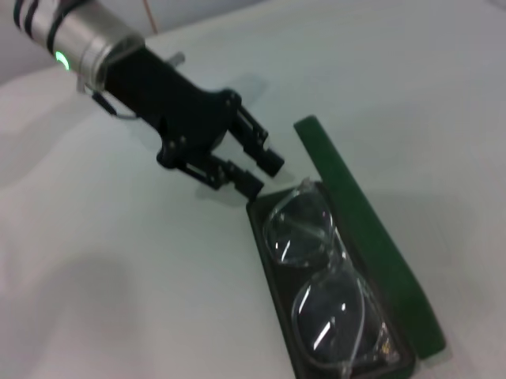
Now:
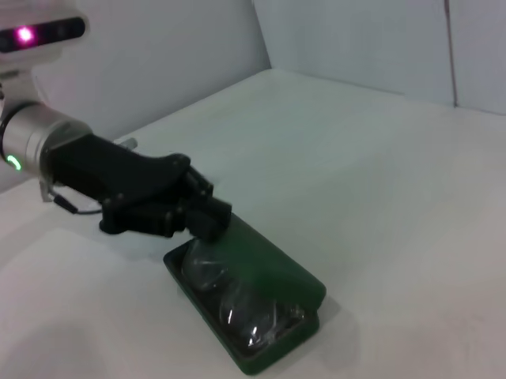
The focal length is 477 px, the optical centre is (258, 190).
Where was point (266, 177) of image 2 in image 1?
[373, 121]
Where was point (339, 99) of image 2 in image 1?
[490, 23]
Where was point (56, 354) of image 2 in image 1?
[100, 294]
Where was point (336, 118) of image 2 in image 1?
[481, 54]
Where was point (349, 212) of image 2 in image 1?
[475, 208]
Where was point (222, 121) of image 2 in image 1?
[331, 21]
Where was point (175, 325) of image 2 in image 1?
[232, 303]
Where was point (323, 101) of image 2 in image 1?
[468, 22]
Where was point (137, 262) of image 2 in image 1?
[203, 198]
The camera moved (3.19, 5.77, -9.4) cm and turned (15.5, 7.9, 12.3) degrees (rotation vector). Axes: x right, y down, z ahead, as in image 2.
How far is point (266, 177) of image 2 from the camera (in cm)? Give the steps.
Match in image 1: (373, 121)
Lens distortion: small
With the camera's turn undone = (373, 121) rotated by (-15.5, -7.9, -12.3) degrees = (302, 235)
Shift in y = 235 - 177 = 58 px
Pixels from centre = 235 - 190 = 45 px
Depth = (focal length · move down - pixels from centre · move ahead) / shift = (477 · 5.77 - 45 · (-9.4)) / 58 = (2752.29 - (-423)) / 58 = 3175.29 / 58 = 54.7 cm
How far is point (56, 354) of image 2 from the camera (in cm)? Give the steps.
Match in image 1: (100, 294)
Lens distortion: small
With the camera's turn undone = (100, 294) rotated by (-15.5, -7.9, -12.3) degrees = (45, 499)
Shift in y = 499 - 354 = 145 px
Pixels from centre = 499 - 190 = 309 px
Depth = (focal length · move down - pixels from centre · move ahead) / shift = (477 · 5.77 - 309 · (-9.4)) / 145 = (2752.29 - (-2904.6)) / 145 = 5656.89 / 145 = 39.0 cm
